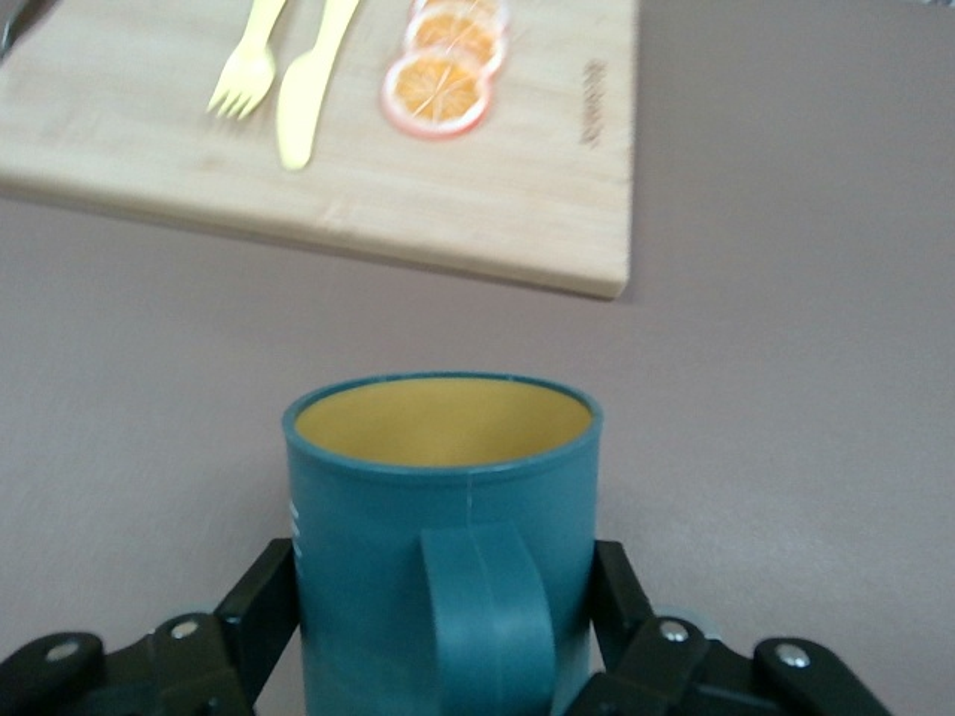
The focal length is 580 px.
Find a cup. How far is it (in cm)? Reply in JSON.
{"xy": [445, 485], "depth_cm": 10.7}
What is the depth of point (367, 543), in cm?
11.1
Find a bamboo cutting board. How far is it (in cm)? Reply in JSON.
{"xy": [518, 200], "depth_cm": 28.9}
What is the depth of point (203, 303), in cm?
26.2
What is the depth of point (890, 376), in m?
0.286
